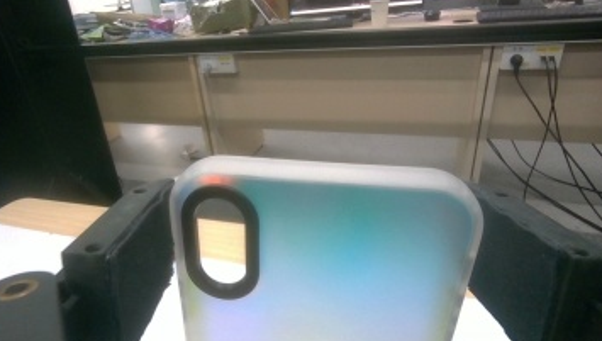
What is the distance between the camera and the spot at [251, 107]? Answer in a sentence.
From where the picture was taken, the spot at [251, 107] is about 166.7 cm away.
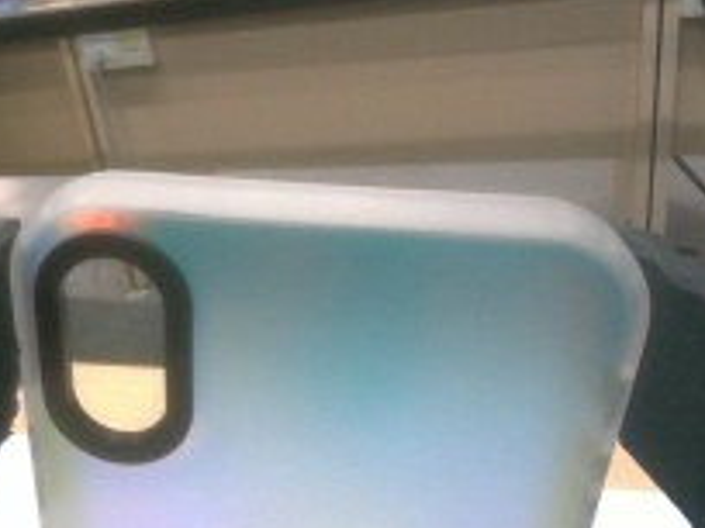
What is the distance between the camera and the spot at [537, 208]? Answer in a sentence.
From where the picture was taken, the spot at [537, 208] is about 8.1 cm away.
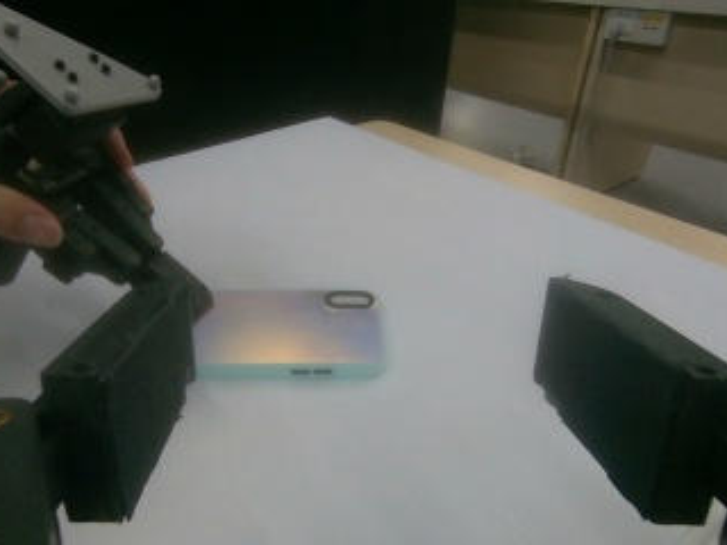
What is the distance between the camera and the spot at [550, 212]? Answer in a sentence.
From where the picture was taken, the spot at [550, 212] is about 45.9 cm away.
